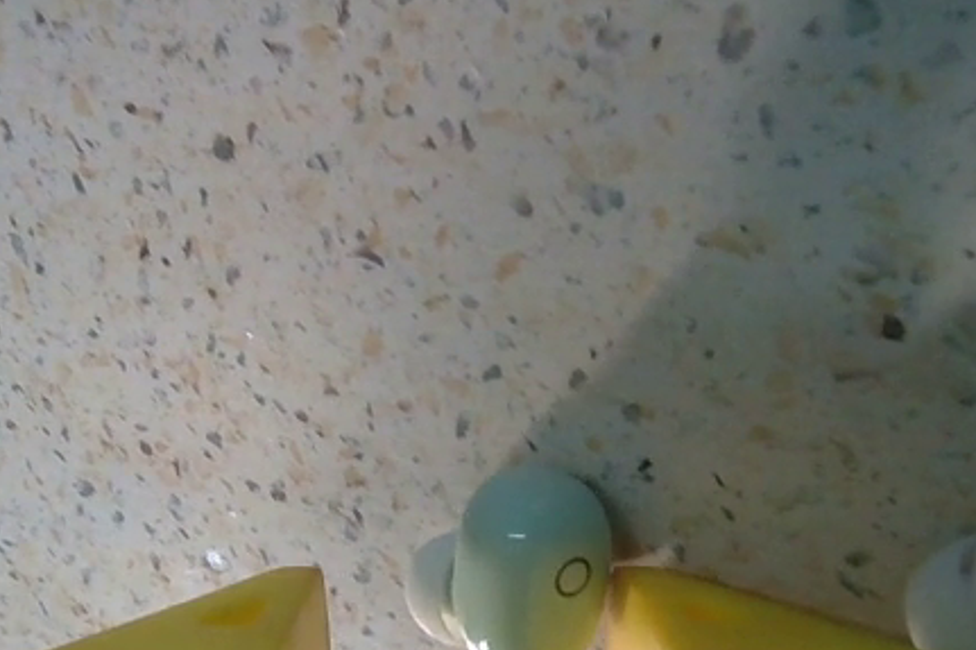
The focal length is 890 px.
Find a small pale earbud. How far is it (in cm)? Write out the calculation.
Pixel: (524, 569)
Opposite edges: (456, 532), (604, 606)
Size in the image = sqrt((604 - 456)^2 + (606 - 532)^2) = 165 px
Physical size ≈ 1.7 cm
Depth = focal length * physical size / size in the image = 890 * 1.7 / 165 = 9.2 cm
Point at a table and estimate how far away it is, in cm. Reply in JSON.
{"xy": [404, 73], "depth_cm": 9.2}
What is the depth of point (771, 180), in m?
0.075
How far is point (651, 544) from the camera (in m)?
0.091
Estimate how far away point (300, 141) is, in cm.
10.3
